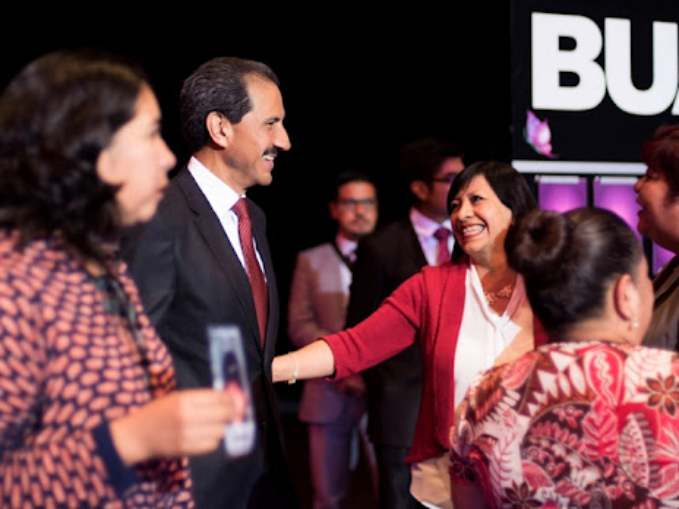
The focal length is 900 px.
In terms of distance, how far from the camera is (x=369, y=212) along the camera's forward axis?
5423 mm

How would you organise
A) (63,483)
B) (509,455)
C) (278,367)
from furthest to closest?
(278,367) > (509,455) > (63,483)

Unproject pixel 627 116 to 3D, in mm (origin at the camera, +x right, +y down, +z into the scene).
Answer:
(1276, -614, 3928)

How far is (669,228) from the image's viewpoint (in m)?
2.24

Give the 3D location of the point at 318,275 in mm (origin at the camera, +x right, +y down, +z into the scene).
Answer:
(-119, 120, 5082)

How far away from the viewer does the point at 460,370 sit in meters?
2.55

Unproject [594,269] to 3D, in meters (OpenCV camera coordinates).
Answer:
(0.43, 0.03, 1.50)

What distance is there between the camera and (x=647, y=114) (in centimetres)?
396

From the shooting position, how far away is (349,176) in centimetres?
557

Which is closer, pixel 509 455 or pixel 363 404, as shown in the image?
pixel 509 455

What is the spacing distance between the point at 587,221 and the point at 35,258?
888 mm

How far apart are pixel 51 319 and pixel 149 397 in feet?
0.70

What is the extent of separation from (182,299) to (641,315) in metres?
1.25

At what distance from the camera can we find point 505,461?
5.07ft

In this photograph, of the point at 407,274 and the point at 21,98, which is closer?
the point at 21,98

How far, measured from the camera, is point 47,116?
133 centimetres

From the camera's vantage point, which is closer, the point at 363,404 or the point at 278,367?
the point at 278,367

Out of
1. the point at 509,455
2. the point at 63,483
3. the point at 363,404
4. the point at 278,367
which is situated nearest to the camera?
the point at 63,483

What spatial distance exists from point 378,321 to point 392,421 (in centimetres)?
129

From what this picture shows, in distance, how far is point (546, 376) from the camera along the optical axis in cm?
150

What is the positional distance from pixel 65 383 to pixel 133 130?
39 centimetres

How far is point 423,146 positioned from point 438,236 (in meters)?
0.46

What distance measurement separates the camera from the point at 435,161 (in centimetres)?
429
